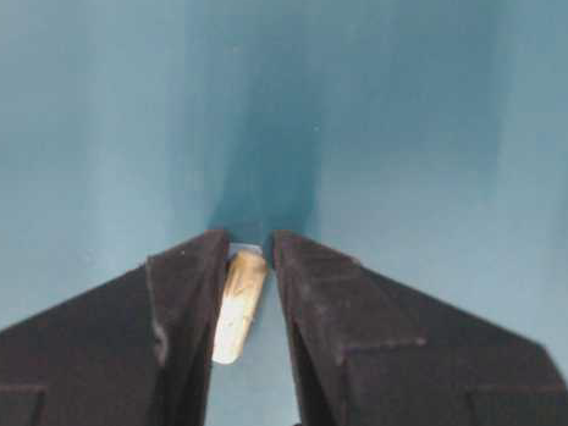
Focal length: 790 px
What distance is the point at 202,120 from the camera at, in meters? 0.142 m
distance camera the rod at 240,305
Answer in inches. 5.9 in
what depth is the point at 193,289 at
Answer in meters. 0.111 m
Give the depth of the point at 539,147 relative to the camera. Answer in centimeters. 15.0 cm
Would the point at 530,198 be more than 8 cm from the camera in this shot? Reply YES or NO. YES
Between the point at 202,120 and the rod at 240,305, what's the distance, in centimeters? 3.6 cm
